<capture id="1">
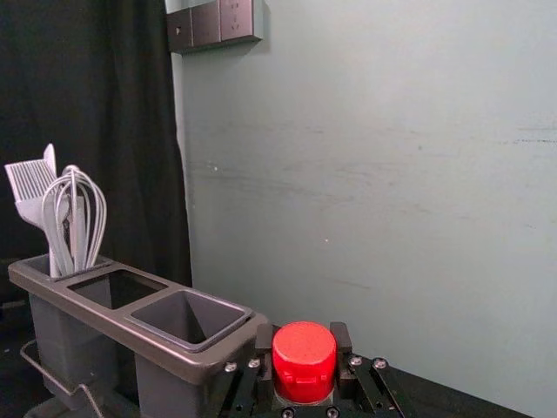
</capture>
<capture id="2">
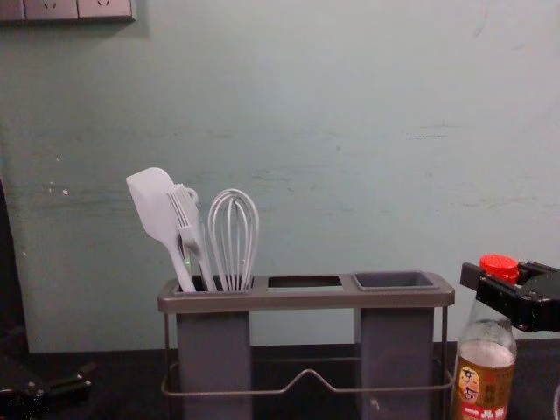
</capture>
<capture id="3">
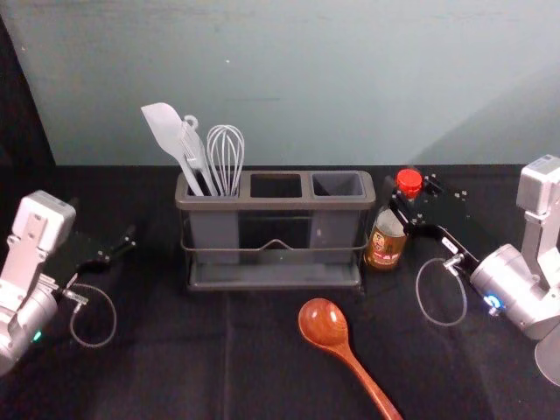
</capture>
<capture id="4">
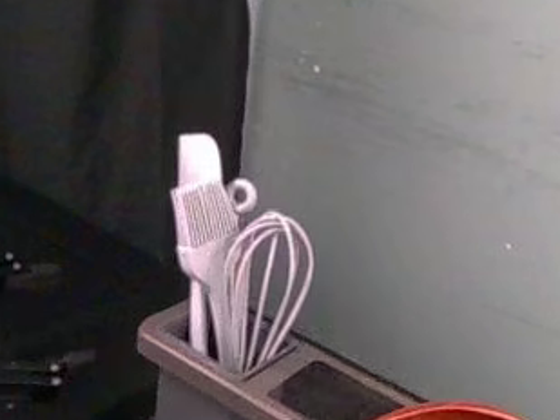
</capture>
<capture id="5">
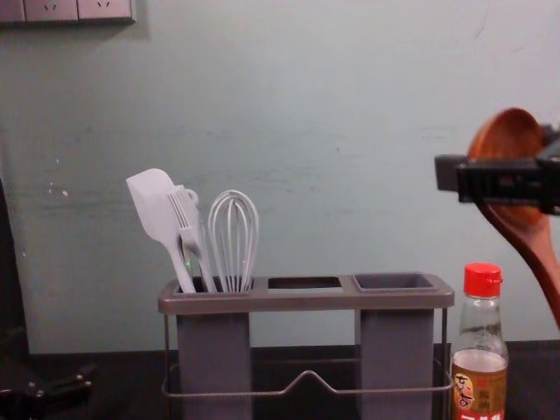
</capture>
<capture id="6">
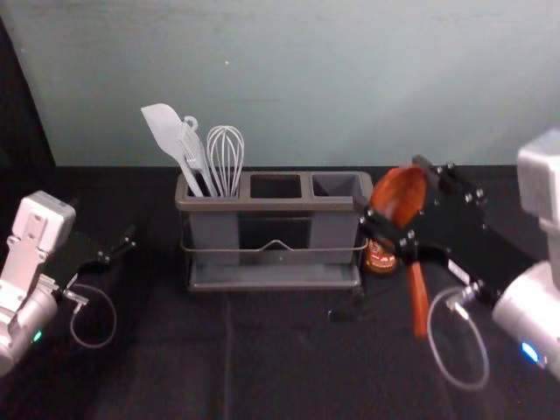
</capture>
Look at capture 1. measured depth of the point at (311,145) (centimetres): 73.9
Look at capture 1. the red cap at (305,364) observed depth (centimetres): 13.1
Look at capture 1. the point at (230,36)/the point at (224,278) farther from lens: point at (224,278)
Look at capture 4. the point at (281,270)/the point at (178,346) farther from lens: point at (281,270)
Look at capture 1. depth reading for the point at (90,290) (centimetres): 26.0
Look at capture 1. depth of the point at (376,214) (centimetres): 69.1
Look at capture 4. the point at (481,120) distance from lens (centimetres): 84.1
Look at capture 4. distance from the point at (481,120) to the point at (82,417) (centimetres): 54.4
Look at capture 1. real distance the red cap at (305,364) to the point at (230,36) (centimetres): 76.8
